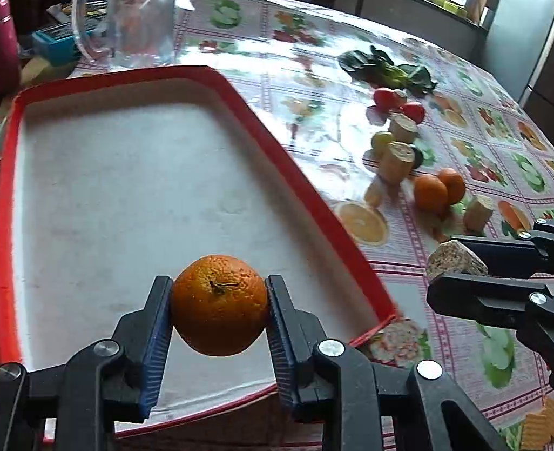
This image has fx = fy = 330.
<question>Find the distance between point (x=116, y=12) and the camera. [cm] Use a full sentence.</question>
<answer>Seen from the camera, point (x=116, y=12) lies at a depth of 26.2 centimetres.</answer>
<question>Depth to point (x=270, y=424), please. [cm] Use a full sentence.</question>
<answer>The camera is separated from point (x=270, y=424) by 15.3 centimetres.</answer>
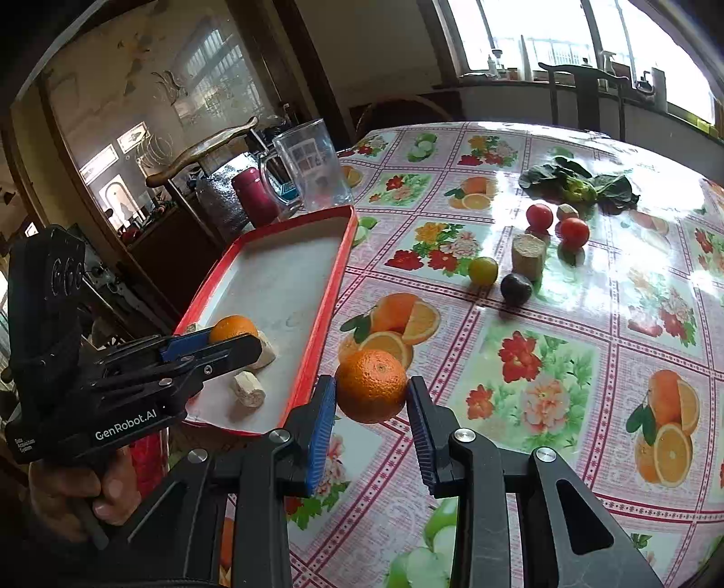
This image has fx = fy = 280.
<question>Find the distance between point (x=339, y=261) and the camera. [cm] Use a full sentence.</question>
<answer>Seen from the camera, point (x=339, y=261) lies at a depth of 27.4 centimetres.</answer>
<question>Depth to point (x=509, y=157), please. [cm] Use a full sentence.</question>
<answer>The camera is separated from point (x=509, y=157) by 35.2 centimetres.</answer>
